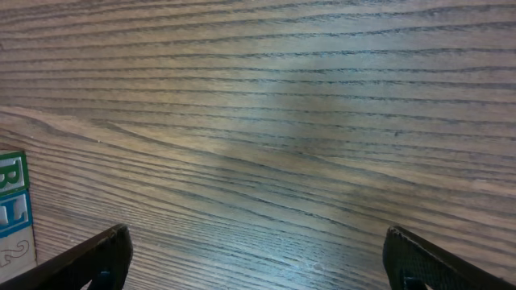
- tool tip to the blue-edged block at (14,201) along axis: 87 mm
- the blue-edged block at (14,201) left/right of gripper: Left
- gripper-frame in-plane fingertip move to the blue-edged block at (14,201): Left: 182 mm, down: 50 mm
